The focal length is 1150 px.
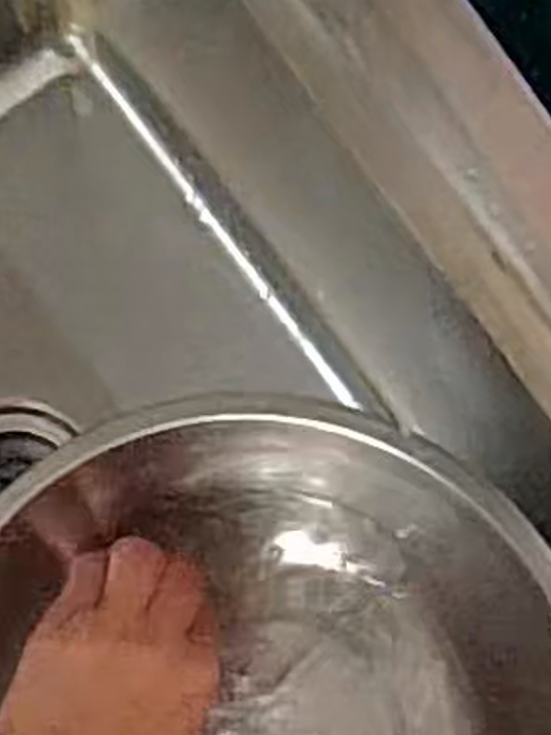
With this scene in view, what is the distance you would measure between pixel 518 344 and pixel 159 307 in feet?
1.055

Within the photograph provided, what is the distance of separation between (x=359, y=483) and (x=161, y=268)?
343mm

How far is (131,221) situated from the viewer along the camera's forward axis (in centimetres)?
78.8

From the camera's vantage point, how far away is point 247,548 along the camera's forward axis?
50.4 cm

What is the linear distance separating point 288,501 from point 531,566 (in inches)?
4.78

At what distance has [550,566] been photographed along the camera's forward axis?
411 mm

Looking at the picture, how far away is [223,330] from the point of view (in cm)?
78.3

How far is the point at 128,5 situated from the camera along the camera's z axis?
2.555ft

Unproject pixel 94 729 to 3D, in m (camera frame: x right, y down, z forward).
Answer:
(-0.066, 0.132, 0.405)

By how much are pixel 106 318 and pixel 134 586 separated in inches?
14.55

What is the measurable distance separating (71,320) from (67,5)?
0.653ft

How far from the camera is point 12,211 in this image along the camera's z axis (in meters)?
0.783

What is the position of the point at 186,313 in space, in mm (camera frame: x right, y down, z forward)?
(-60, -34, 784)

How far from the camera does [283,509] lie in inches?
19.60

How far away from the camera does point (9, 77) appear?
0.787 meters

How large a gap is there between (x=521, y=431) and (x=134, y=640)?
8.54 inches

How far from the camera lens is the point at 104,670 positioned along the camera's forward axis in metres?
0.417

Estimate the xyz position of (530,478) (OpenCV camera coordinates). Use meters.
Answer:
(0.119, 0.052, 0.538)
